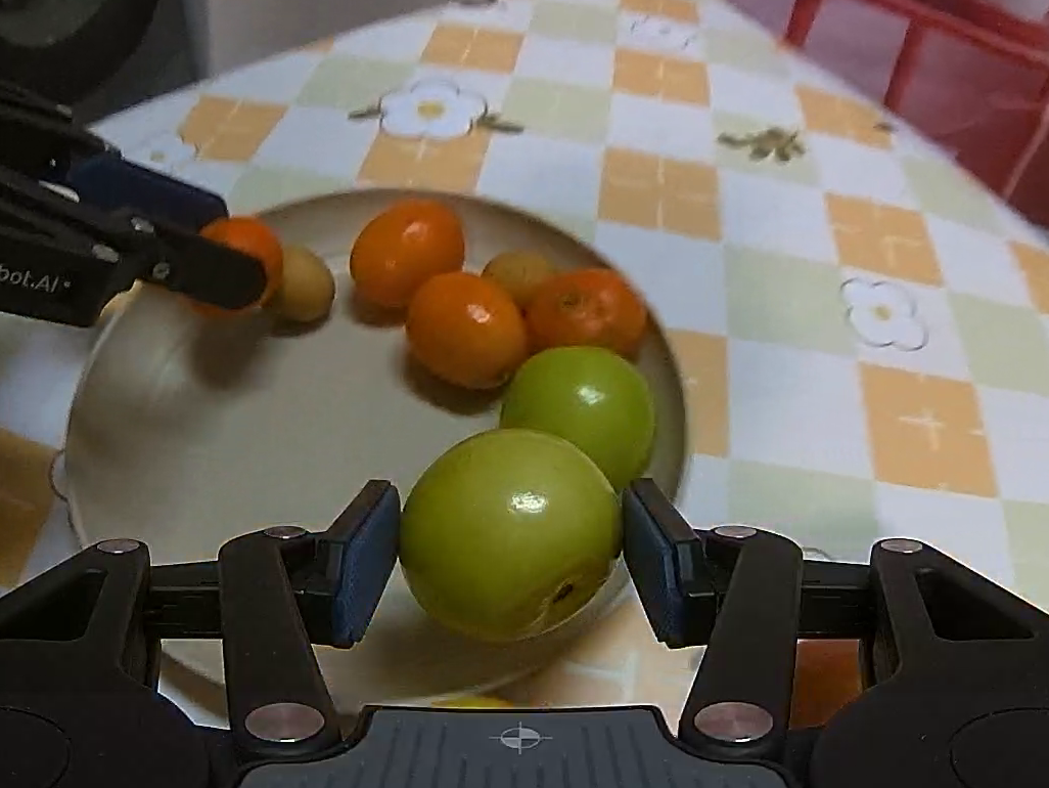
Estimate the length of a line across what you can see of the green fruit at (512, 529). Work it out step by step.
Physical span ~ 4.0 cm
Opposite edges: (430, 613), (585, 457)
Apparent span = sqrt((585 - 430)**2 + (613 - 457)**2) = 220 px
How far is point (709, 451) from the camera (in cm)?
25.0
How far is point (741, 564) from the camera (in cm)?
8.7
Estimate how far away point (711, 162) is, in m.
0.361
